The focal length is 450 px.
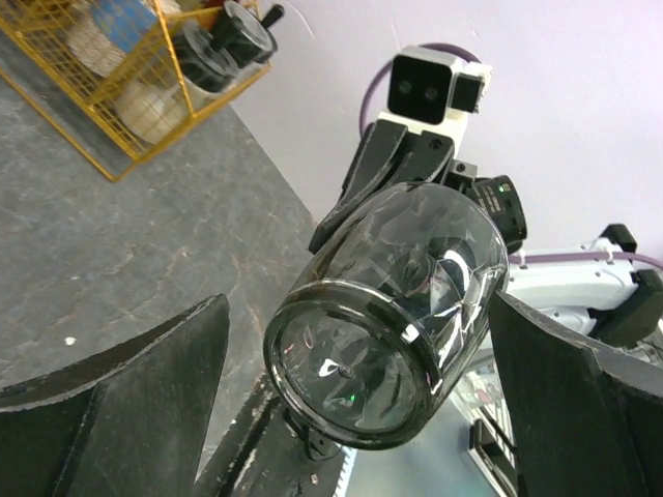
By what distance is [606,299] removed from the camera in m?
0.434

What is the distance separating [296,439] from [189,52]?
396 mm

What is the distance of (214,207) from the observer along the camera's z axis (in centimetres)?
57.0

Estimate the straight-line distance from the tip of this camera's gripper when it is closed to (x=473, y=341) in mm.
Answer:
45

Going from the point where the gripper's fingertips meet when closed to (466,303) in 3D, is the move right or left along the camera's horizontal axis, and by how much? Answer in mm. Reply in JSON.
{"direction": "right", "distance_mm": 38}

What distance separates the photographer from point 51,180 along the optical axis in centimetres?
40.5

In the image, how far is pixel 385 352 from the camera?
0.136 m

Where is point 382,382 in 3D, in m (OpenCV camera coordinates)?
(0.017, 0.043, 0.141)

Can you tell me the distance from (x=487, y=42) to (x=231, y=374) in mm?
572

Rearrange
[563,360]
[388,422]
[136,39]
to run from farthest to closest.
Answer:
[136,39], [388,422], [563,360]

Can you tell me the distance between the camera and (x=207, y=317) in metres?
0.129

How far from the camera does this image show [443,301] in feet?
0.487

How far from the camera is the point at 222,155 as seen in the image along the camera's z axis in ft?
2.096

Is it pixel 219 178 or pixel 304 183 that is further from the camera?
pixel 304 183

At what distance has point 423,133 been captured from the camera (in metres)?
0.272

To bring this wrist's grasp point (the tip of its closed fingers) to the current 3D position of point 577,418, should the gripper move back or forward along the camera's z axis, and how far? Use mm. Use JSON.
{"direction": "back", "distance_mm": 63}

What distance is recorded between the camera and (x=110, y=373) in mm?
87

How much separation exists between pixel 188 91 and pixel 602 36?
561 mm

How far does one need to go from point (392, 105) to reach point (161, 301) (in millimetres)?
282

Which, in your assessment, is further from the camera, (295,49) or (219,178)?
(295,49)

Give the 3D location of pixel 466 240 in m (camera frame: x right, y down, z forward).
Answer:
(0.052, -0.003, 0.167)

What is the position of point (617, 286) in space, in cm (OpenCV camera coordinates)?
(28.1, 3.7, 41.5)

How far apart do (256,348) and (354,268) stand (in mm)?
379

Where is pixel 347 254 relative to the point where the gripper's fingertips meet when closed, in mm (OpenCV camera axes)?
(-3, -18, 11)

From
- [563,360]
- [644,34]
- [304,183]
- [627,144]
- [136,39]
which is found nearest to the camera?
[563,360]

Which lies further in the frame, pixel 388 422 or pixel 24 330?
pixel 24 330

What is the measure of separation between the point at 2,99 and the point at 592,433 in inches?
19.51
